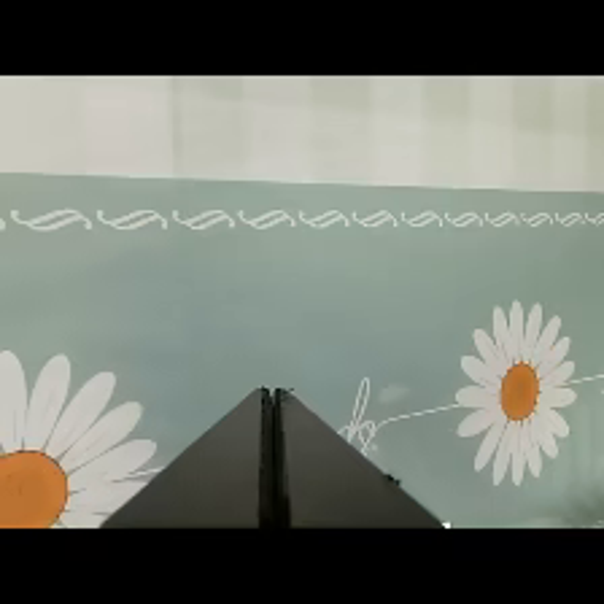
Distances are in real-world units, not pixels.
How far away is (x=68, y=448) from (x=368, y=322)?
0.561ft

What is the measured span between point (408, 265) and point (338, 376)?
7.9cm

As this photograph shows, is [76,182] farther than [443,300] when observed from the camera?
No

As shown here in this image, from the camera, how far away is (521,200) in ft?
1.397

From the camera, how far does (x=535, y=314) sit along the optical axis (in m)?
0.438

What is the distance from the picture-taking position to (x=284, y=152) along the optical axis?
329 mm

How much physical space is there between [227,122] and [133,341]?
0.114 m

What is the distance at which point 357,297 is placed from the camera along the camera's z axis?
1.170ft

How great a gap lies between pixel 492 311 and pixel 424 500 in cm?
12.6

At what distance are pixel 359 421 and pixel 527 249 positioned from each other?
173 millimetres

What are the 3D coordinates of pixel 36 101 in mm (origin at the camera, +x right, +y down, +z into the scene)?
(-101, -87, 266)

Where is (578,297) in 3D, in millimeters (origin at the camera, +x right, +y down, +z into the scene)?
(212, -10, 462)

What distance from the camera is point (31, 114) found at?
265 mm

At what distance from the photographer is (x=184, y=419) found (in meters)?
0.306

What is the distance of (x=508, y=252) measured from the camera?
1.380ft

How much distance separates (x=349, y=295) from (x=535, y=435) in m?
0.189

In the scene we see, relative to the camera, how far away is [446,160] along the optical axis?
15.28 inches

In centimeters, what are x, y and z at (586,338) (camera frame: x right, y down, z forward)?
(22.1, 1.9, 46.9)

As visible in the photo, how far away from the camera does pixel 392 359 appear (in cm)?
37.1

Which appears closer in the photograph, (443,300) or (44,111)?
(44,111)
